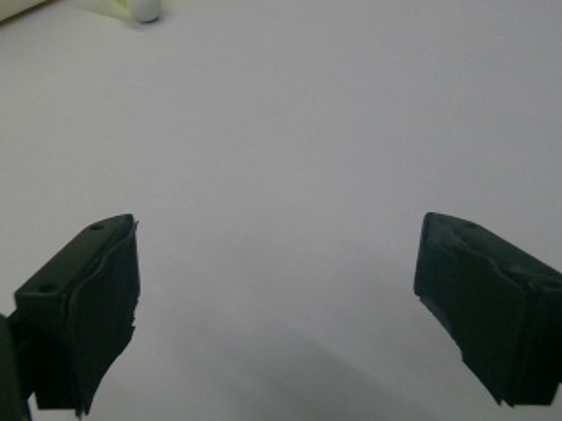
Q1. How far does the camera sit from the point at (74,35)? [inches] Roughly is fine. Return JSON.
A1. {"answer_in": 11}

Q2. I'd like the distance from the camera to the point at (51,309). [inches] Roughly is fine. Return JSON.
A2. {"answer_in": 2}

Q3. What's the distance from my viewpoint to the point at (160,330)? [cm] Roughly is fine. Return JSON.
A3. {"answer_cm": 13}

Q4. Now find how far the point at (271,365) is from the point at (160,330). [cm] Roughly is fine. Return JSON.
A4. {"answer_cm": 4}

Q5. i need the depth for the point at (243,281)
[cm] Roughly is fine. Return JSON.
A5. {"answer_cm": 15}

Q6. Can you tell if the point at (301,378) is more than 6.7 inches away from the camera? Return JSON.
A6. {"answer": false}

